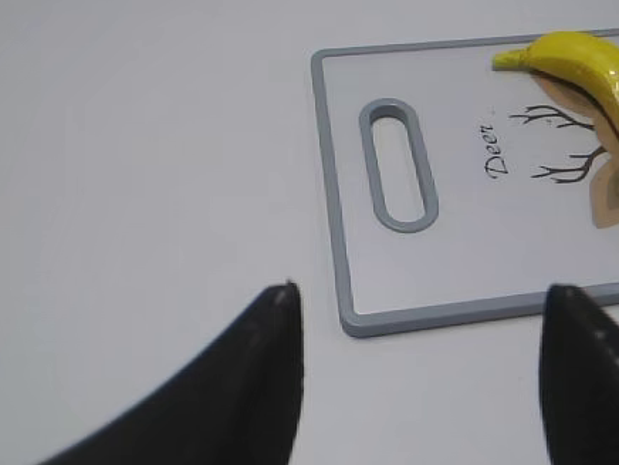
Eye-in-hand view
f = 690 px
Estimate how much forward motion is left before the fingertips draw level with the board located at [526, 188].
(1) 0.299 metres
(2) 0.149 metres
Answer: (1)
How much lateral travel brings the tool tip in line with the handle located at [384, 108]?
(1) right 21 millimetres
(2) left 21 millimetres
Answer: (2)
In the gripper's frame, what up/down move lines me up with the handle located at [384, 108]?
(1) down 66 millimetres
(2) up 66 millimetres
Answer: (1)
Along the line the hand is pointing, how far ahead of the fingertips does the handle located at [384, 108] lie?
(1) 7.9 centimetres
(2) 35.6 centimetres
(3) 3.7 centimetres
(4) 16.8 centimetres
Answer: (2)
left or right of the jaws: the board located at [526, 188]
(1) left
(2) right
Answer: (2)
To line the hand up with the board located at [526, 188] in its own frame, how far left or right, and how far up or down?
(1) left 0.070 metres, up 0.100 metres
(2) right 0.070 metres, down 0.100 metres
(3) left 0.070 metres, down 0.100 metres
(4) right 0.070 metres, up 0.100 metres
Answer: (2)
